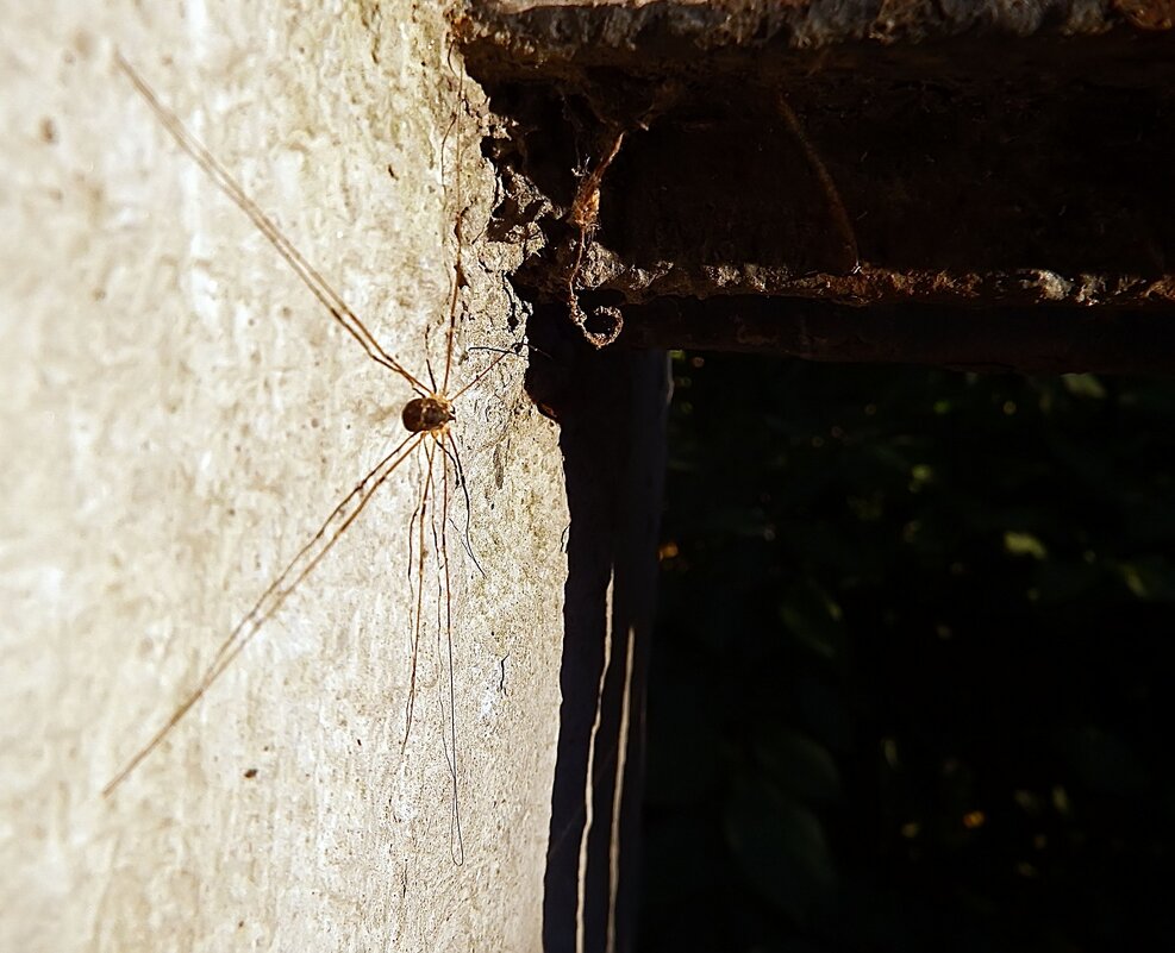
Need the harvestman spider at (329, 533)'s length.
[1] 4.1 centimetres
[2] 9.0 centimetres
2

What would you say the width of the harvestman spider at (329, 533) is?
[1] 2.9 centimetres
[2] 5.1 centimetres
2

